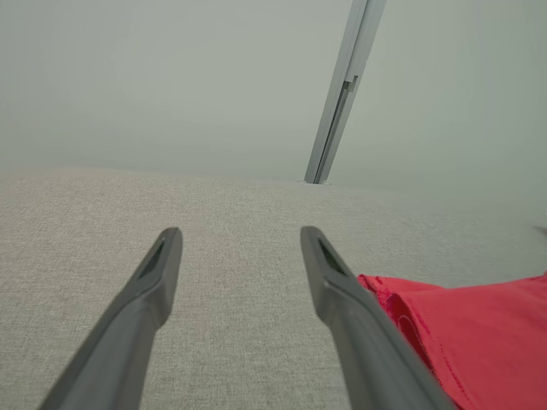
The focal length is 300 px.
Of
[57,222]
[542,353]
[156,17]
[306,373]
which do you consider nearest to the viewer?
[306,373]

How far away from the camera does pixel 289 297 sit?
0.239 m

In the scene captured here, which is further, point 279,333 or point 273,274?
point 273,274

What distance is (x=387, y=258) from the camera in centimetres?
31.0

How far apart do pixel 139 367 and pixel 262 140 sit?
2.238ft

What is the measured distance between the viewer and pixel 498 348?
225mm

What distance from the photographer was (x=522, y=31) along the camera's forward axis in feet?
2.290

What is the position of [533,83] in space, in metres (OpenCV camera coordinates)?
(0.647, -0.304, 0.769)

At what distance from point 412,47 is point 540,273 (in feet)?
1.778

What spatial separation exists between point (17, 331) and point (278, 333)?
0.560 feet

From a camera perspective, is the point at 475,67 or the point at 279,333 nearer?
the point at 279,333

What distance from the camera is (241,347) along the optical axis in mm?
194

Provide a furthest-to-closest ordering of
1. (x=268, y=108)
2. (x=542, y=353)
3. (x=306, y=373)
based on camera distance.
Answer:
(x=268, y=108) > (x=542, y=353) > (x=306, y=373)

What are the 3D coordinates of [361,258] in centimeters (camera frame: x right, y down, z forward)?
(8.7, 5.3, 30.1)

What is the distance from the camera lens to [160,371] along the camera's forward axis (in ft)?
0.558

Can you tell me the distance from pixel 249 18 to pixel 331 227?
470 mm

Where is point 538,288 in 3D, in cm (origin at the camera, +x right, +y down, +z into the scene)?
(23.9, 7.5, 27.5)

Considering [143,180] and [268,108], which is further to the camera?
[268,108]

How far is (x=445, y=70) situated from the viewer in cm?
71.8

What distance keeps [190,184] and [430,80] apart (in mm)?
637

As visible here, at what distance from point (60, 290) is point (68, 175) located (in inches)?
8.95

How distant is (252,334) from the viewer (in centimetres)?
20.4

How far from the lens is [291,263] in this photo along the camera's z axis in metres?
0.277
